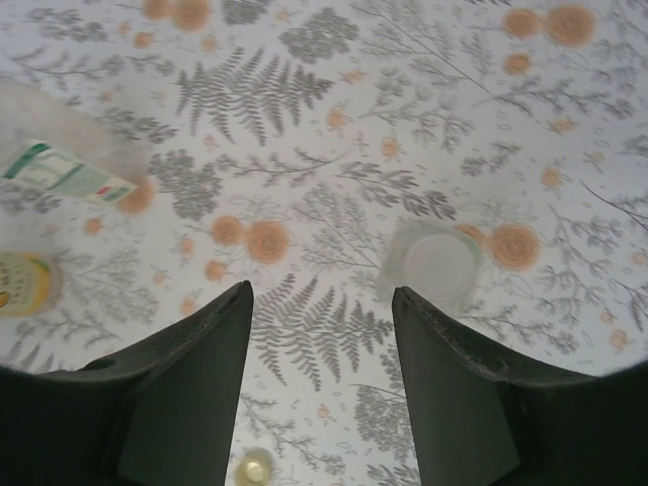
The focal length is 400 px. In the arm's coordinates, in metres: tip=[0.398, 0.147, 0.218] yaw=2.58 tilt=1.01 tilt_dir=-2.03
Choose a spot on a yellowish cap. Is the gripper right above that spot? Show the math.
Yellowish cap: at (254, 468)
Spot straight below the gripper: (361, 293)
Gap right in the image ≈ -0.096 m
Gap up in the image ≈ -0.154 m
Image right, in the arm's axes = (cos(yaw), sin(yaw)) = (cos(2.58), sin(2.58)) = (-0.846, 0.533)
Image up, in the arm's axes = (-sin(yaw), cos(yaw)) = (-0.533, -0.846)
Move = gap right * image right + gap up * image up = -0.096 * (-0.846, 0.533) + (-0.154) * (-0.533, -0.846) = (0.163, 0.079) m
New position = tip + move = (0.398, 0.147) + (0.163, 0.079) = (0.561, 0.226) m
Distance to move = sqrt(0.163^2 + 0.079^2) = 0.181 m
Lined up (within 0.02 m)? 0.181 >= 0.02, so no
